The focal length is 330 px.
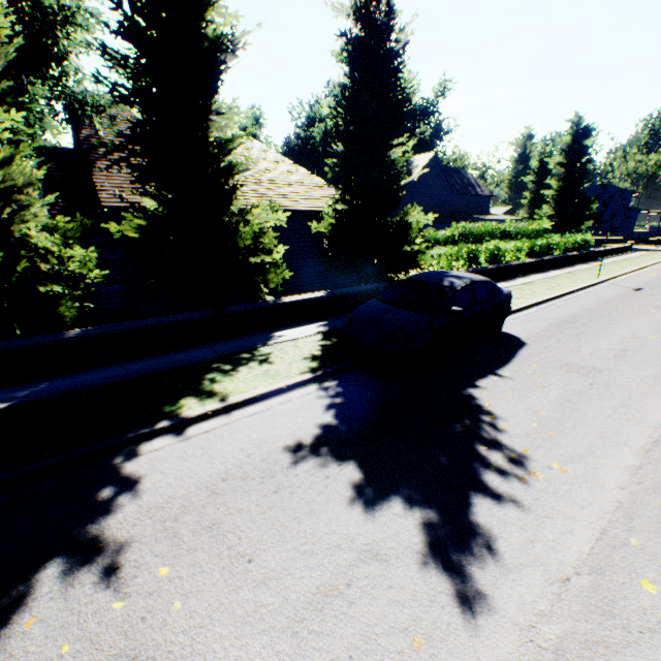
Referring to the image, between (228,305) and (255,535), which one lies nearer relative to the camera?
(255,535)

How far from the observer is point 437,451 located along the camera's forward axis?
169 inches

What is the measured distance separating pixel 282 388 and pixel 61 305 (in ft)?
16.5

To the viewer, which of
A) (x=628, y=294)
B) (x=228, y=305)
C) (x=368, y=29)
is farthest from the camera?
(x=628, y=294)

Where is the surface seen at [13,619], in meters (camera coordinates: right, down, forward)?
(-2.41, 2.20, 2.51)

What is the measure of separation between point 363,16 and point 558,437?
1332cm

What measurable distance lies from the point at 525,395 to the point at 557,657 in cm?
403

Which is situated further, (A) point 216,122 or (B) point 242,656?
(A) point 216,122

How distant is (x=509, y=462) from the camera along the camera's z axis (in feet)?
13.4

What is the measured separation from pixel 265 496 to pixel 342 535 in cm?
96

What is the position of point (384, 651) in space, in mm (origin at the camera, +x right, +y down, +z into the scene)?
(375, 2215, 2283)

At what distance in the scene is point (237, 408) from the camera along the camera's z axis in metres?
5.43

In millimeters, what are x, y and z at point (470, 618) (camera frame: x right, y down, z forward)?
(1045, 2147, 2467)

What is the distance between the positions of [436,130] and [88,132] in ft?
186

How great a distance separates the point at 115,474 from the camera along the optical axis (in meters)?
4.00

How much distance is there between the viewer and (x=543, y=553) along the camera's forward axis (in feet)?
9.66

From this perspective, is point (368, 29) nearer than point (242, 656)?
No

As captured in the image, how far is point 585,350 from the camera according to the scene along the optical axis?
7594 millimetres

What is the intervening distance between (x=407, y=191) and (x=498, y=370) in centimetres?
3769

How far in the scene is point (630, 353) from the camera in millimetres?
7355

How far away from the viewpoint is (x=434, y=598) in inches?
102

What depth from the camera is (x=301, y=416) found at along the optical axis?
5.15 meters

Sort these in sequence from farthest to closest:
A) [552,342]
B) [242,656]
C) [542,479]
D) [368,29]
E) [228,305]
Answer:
[368,29] → [228,305] → [552,342] → [542,479] → [242,656]
